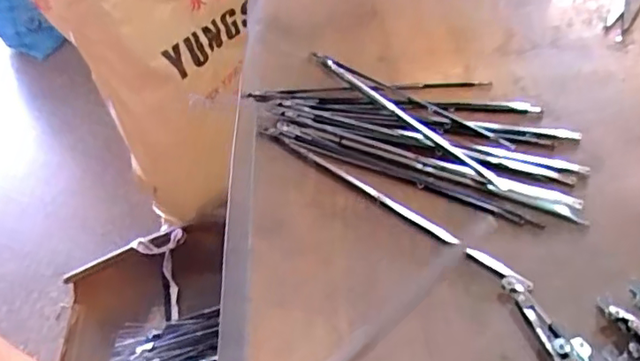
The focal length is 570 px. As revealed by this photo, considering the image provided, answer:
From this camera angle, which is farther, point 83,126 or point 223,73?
point 83,126

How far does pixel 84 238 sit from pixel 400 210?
3.379ft

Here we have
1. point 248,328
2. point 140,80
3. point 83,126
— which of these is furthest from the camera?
point 83,126

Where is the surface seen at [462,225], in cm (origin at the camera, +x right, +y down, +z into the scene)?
(7.6, 2.4, 30.6)

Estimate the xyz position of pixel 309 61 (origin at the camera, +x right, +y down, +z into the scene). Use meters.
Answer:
(-0.007, -0.087, 0.417)

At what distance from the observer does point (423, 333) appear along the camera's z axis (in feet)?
0.864

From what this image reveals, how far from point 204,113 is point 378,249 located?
58.9 centimetres

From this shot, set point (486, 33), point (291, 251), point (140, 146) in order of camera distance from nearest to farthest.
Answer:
point (291, 251) → point (486, 33) → point (140, 146)

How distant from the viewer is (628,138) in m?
0.339

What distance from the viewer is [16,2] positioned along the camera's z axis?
1658 millimetres

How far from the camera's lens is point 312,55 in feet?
1.372

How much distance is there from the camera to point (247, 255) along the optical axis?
11.86 inches

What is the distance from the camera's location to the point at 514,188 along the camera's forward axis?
31.8cm

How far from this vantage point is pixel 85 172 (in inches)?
52.97

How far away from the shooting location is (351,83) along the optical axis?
39.6 cm

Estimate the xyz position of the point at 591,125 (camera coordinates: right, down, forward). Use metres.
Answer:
(0.166, -0.034, 0.348)

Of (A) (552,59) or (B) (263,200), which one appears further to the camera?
(A) (552,59)

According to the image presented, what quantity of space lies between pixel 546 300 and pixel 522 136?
0.112 m

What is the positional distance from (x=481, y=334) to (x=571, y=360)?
0.039 metres

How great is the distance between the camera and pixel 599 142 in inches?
13.33

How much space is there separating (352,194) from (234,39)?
2.044 feet

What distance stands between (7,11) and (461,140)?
174.2cm

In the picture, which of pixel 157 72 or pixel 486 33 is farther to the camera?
pixel 157 72
